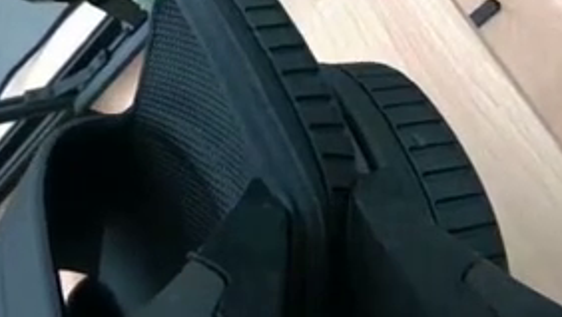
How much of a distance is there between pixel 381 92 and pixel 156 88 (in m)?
0.045

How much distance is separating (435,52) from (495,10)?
0.185 m

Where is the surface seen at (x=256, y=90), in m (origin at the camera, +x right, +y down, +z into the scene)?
(-0.004, -0.011, 0.099)

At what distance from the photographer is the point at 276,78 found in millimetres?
100

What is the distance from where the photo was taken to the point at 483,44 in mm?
235

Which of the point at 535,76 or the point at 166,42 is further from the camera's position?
the point at 535,76

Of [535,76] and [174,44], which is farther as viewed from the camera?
[535,76]

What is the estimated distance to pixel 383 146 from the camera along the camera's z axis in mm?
116

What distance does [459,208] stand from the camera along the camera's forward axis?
11.0 centimetres

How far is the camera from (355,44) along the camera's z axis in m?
0.278

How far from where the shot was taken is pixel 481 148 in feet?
0.741

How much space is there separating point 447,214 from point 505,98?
0.422 ft

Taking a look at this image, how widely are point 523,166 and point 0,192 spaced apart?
0.728 m

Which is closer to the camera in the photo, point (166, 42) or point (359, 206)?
point (359, 206)

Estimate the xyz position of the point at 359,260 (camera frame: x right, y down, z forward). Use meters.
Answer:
(0.010, 0.013, 0.087)

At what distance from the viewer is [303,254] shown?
0.091 meters

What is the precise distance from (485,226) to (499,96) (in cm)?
12.8

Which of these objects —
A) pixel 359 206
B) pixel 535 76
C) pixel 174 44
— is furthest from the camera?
pixel 535 76

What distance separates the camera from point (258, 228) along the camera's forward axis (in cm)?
8.4

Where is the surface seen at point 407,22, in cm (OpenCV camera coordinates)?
(5.1, -5.5, 26.1)

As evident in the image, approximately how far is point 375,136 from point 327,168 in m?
0.026

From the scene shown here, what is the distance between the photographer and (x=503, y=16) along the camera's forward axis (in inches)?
15.94

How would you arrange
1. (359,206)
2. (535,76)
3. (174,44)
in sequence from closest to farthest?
(359,206), (174,44), (535,76)
